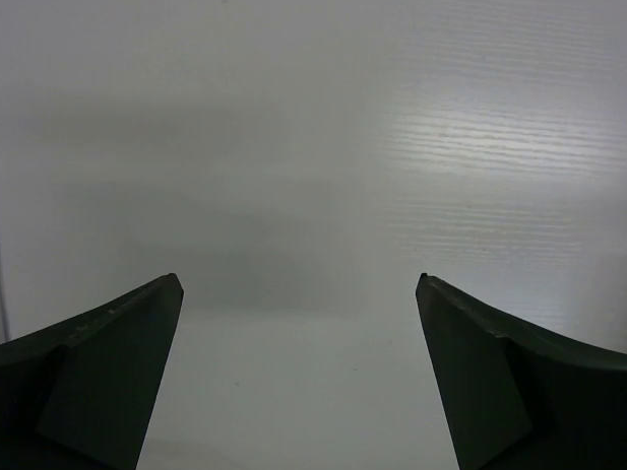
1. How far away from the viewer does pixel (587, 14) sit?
22.8 centimetres
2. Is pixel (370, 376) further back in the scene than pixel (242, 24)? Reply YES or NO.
YES
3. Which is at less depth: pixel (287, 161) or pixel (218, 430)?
Pixel (287, 161)
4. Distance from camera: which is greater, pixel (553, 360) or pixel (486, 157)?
Pixel (486, 157)
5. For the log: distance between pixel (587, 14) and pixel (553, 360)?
25.1 centimetres
